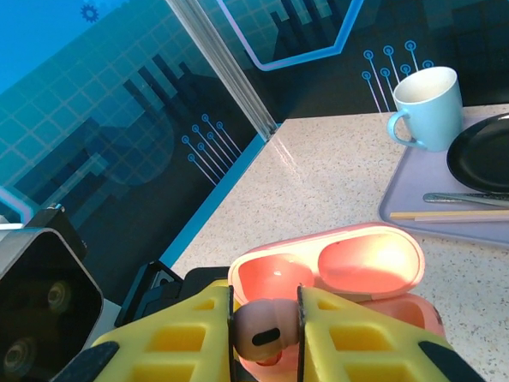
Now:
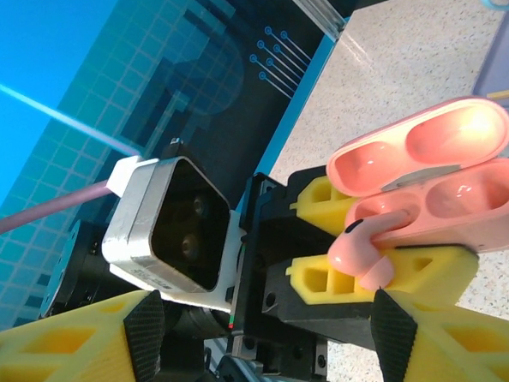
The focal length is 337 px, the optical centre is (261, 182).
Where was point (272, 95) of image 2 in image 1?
[198, 178]
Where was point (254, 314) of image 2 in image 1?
moved
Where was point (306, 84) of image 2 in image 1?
[233, 174]
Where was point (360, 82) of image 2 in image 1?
[282, 182]
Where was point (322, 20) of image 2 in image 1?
[257, 121]
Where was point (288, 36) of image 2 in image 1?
[223, 127]
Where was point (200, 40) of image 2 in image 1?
[134, 111]
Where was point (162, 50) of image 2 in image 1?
[91, 110]
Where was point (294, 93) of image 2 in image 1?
[219, 181]
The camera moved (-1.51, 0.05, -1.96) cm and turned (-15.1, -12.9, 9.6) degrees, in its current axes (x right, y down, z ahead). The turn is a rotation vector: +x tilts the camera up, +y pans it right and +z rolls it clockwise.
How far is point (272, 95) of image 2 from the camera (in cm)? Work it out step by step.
Same point in image 1: (198, 178)
Lens distortion: small
With the camera's turn undone = (198, 178) rotated by (15.1, 12.9, -9.6) degrees = (266, 92)
Parallax in x = 266 − 272 = -6 px, too small to triangulate
Estimated depth ≈ 79.6 cm
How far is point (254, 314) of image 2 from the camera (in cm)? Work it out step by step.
Same point in image 1: it moved, so can't triangulate
Estimated depth ≈ 15.0 cm
